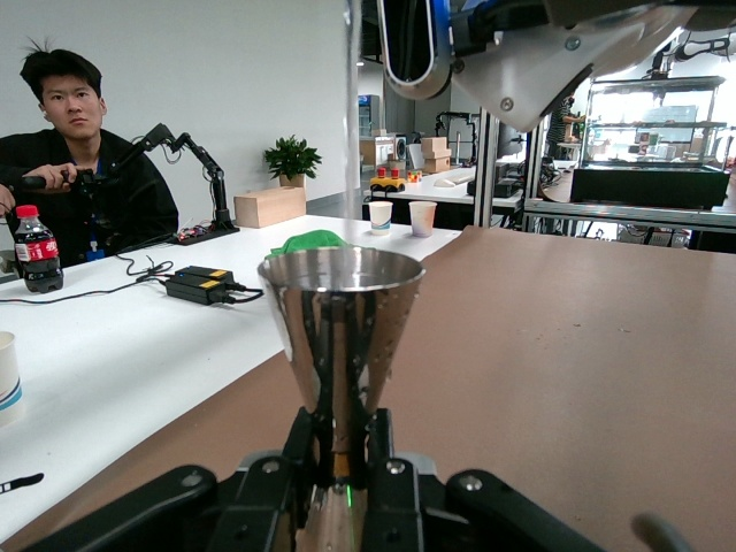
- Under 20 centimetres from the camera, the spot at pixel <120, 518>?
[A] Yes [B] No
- [A] Yes
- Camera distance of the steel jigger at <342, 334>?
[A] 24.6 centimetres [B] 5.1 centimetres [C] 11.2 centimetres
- [C] 11.2 centimetres
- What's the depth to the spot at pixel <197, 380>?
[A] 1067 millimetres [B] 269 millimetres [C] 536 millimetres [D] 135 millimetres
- [C] 536 millimetres
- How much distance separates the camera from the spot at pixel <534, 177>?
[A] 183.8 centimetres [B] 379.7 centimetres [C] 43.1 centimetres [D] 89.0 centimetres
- [A] 183.8 centimetres
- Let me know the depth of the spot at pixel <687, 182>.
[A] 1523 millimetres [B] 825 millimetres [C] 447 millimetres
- [A] 1523 millimetres
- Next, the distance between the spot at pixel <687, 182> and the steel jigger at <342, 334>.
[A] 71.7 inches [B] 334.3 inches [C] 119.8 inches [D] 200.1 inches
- [A] 71.7 inches
